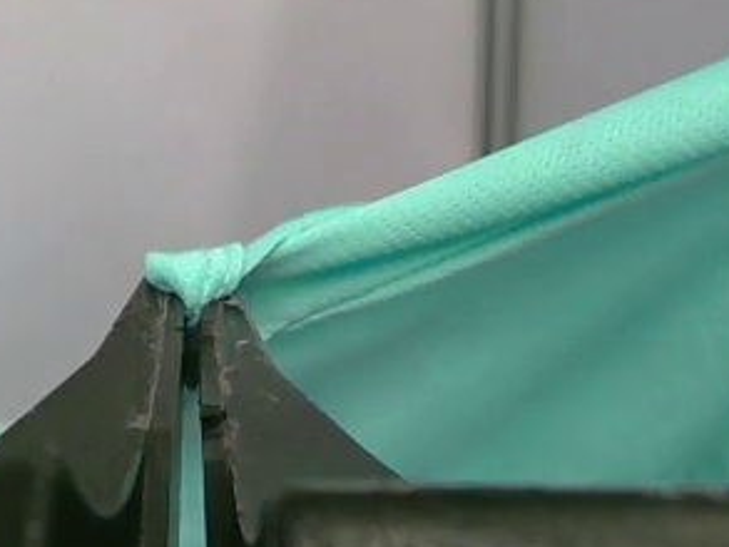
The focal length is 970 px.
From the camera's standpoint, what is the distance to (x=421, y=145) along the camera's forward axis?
33.32 inches

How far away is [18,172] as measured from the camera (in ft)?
1.765

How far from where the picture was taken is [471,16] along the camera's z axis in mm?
821

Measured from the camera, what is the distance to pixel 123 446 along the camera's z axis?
0.281ft

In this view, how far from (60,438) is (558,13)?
0.770 meters

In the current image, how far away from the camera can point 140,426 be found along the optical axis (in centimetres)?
9.1

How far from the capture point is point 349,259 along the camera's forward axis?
15.3 centimetres

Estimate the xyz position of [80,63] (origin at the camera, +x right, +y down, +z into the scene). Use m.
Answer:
(-0.164, -0.122, 0.540)

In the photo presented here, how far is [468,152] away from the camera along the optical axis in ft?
2.980

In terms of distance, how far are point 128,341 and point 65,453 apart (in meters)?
0.035

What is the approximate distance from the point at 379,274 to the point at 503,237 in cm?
2.3

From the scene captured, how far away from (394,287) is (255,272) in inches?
1.15

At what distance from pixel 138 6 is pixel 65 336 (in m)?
0.221

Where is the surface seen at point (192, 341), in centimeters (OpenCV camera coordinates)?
(-2.2, 0.9, 12.3)

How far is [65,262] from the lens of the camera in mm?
594

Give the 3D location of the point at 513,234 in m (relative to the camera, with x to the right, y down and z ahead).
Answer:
(0.024, -0.007, 0.168)

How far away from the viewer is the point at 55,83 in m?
0.532
